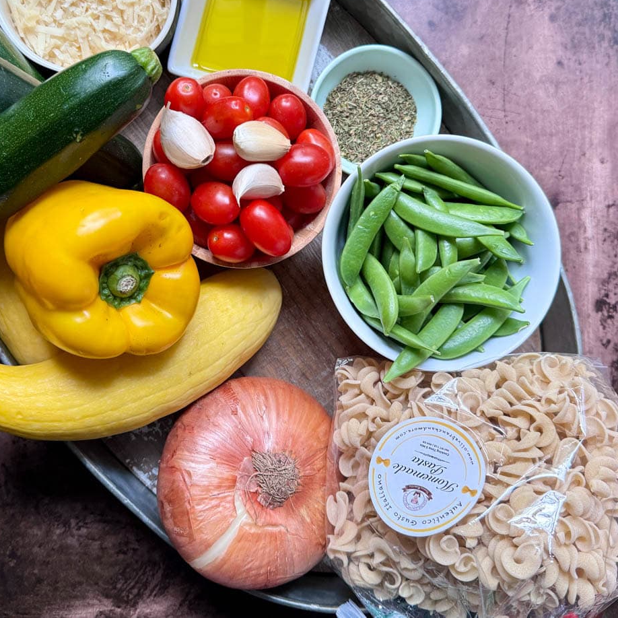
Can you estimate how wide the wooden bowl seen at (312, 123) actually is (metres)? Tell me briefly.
Somewhere near 0.110 m.

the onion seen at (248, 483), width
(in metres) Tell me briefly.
The onion seen at (248, 483): about 0.091 m.

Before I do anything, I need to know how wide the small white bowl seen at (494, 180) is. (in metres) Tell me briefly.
I'd put it at 0.130 m.

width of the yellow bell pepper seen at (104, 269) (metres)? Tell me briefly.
About 0.092 m.

